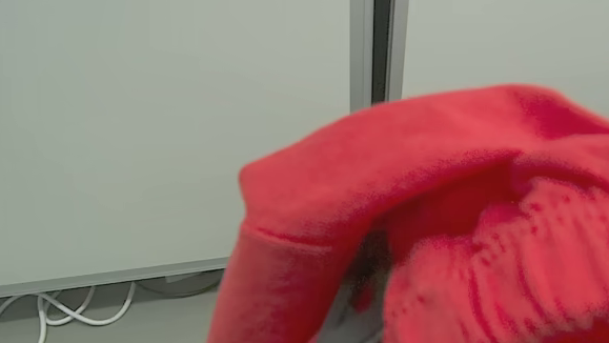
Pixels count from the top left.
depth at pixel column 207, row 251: 79.4 centimetres
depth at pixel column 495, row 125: 7.7 centimetres
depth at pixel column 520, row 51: 70.2 centimetres
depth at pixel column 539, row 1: 67.2 centimetres
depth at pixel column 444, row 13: 67.2 centimetres
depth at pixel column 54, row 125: 68.6 centimetres
